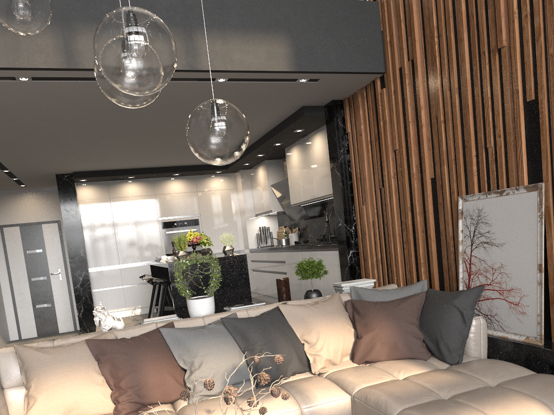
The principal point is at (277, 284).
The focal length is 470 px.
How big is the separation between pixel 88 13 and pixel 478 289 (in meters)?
3.30

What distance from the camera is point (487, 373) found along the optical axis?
2738mm

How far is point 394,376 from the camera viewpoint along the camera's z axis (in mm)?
2937

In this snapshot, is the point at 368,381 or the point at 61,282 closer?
the point at 368,381

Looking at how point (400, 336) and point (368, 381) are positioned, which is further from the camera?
point (400, 336)

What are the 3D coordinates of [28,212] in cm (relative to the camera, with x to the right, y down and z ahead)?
(-443, -128, 845)

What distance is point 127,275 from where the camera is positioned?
8069mm

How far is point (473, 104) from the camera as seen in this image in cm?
334

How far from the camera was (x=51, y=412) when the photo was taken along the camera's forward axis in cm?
266

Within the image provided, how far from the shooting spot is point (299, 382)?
2.94 m

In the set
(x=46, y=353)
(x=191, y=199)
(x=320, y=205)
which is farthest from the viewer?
(x=191, y=199)

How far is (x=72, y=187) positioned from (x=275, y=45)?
15.7ft

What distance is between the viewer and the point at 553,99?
2748 millimetres

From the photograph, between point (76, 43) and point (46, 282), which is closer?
point (76, 43)

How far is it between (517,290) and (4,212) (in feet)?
27.4

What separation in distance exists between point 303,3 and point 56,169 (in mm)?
4669

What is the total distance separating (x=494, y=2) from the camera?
10.0 ft

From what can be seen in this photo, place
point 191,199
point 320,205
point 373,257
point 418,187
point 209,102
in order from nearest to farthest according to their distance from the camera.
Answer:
point 209,102
point 418,187
point 373,257
point 320,205
point 191,199

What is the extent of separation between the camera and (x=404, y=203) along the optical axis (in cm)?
419

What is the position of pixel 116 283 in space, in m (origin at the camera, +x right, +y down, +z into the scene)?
(-2.72, -0.01, 8.01)

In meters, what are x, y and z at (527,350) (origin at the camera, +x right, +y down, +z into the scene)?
(1.58, 0.42, 2.98)

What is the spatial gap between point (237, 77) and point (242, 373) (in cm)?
245

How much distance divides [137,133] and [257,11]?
2202mm
